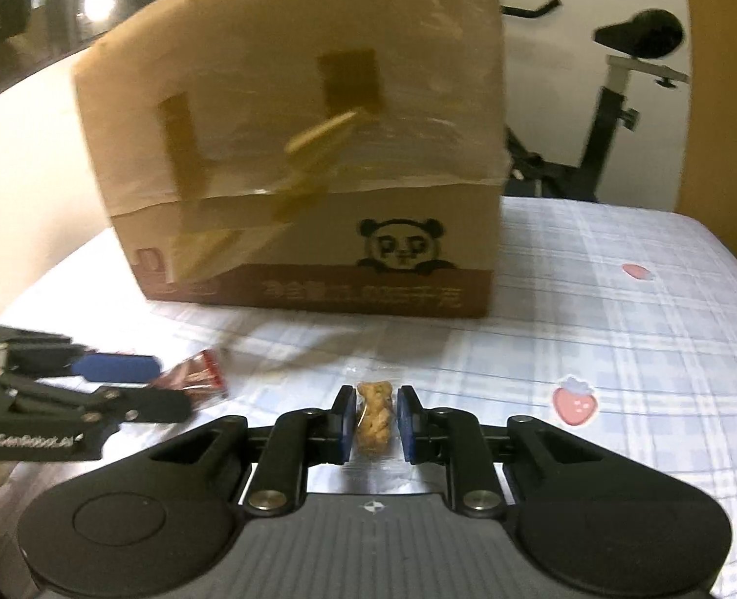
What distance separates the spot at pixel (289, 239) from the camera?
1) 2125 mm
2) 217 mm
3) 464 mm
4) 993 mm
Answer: 2
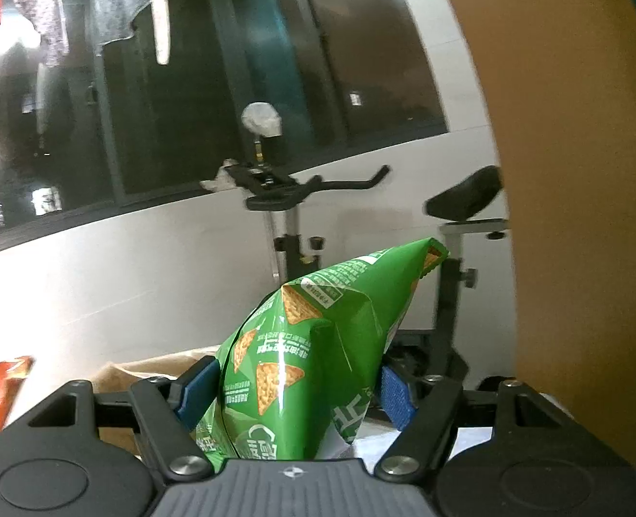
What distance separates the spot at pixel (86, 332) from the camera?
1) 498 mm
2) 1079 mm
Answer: 2
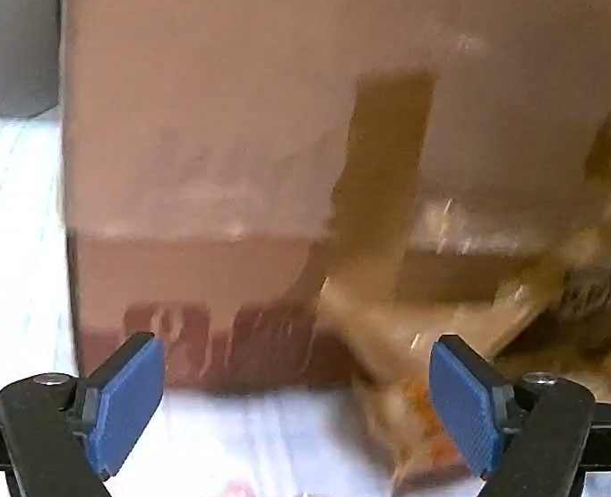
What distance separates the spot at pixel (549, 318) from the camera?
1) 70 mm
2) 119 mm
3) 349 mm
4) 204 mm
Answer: 3
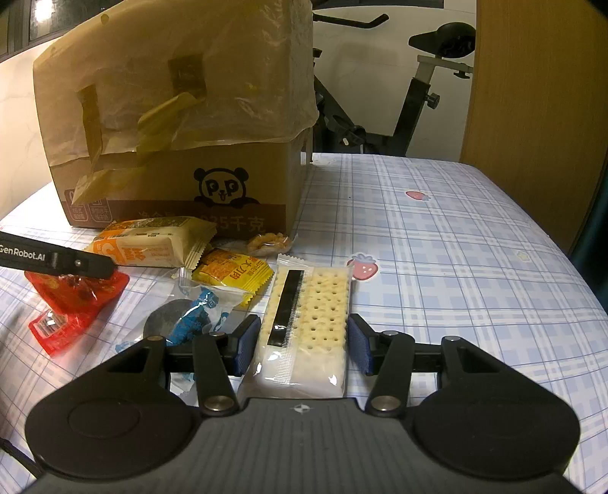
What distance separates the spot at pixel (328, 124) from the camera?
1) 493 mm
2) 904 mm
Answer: 2
